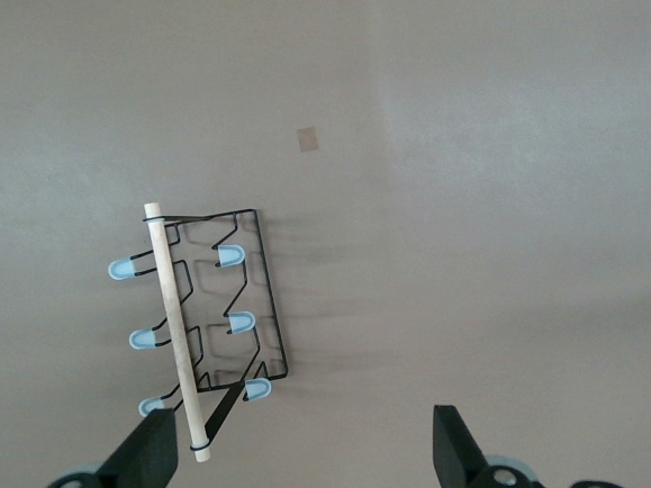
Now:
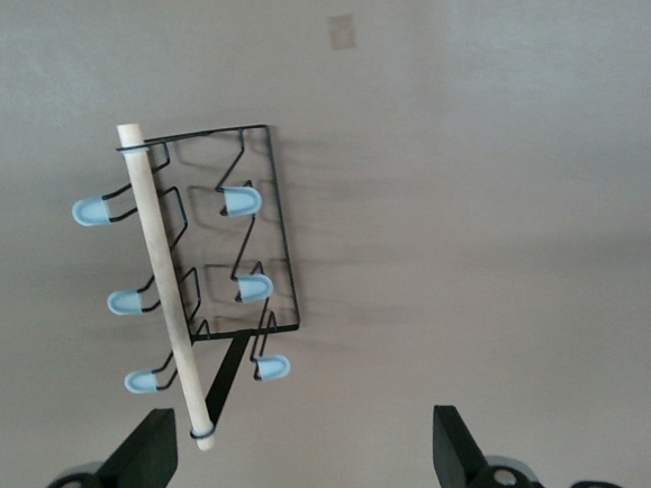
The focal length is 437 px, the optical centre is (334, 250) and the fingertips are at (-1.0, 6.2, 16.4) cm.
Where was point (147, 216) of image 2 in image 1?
[162, 264]
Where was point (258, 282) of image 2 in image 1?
[244, 317]
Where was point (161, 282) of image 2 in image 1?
[170, 315]
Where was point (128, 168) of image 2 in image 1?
[150, 232]
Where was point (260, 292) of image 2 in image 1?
[246, 325]
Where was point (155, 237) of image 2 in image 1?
[167, 281]
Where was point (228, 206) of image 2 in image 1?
[221, 259]
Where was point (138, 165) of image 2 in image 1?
[157, 230]
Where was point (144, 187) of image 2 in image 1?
[160, 244]
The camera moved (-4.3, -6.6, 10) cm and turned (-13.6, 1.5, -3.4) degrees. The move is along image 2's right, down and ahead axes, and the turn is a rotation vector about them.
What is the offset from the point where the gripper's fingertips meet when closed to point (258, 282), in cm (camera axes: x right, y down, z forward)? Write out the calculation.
Match in image 1: (244, 317)
Lens distortion: small
Without the rotation = (244, 317) rotated by (13.6, -1.5, 3.4) degrees = (232, 207)
Disparity in y = 207 − 282 = -75 px
Pixels from centre = 207 − 250 = -43 px
Depth = (focal length × move down − pixels from centre × move ahead) / disparity = (437 × (-6.6) − (-43) × 10) / (-75) = (-2884.2 − (-430)) / (-75) = -2454.2 / (-75) = 32.7 cm
Right of the camera = (x − centre x) × depth / focal length = (258 − 334) × 32.7 / 437 = -5.7 cm
Down from the camera = (y − centre y) × depth / focal length = (282 − 250) × 32.7 / 437 = 2.4 cm
From the fingertips = (right, down, depth) − fingertips = (-5.7, 2.4, 32.7) − (-1.0, 6.2, 16.4) = (-4.7, -3.8, 16.3) cm
Would closing now pinch that exact spot? no
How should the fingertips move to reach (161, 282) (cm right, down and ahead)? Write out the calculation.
Match in image 1: (170, 315)
Lens distortion: small
Without the rotation = (170, 315) rotated by (13.6, -1.5, 3.4) degrees = (157, 201)
Disparity in y = 201 − 282 = -81 px
Pixels from centre = 201 − 250 = -49 px
Depth = (focal length × move down − pixels from centre × move ahead) / disparity = (437 × (-6.6) − (-49) × 10) / (-81) = (-2884.2 − (-490)) / (-81) = -2394.2 / (-81) = 29.6 cm
Right of the camera = (x − centre x) × depth / focal length = (161 − 334) × 29.6 / 437 = -11.7 cm
Down from the camera = (y − centre y) × depth / focal length = (282 − 250) × 29.6 / 437 = 2.2 cm
From the fingertips = (right, down, depth) − fingertips = (-11.7, 2.2, 29.6) − (-1.0, 6.2, 16.4) = (-10.7, -4.0, 13.2) cm
Would closing now pinch that exact spot? no
